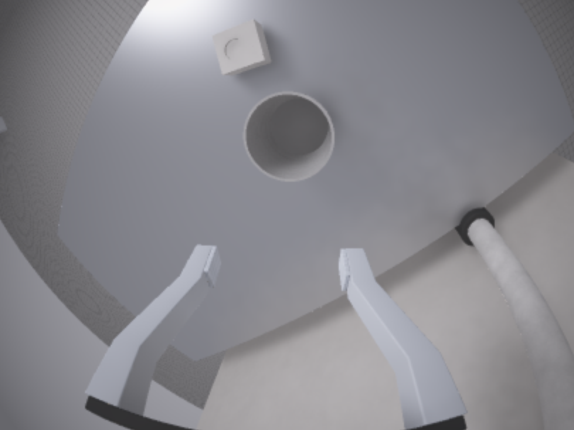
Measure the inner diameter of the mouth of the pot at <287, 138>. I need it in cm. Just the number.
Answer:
12.9
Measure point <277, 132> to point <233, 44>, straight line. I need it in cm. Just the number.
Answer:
18.6
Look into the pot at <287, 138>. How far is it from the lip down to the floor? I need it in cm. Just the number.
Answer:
11.0
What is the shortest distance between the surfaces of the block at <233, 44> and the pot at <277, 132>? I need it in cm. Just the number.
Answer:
7.0
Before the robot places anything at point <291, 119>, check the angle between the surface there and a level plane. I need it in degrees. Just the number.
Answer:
0
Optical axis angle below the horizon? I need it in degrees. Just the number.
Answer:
60
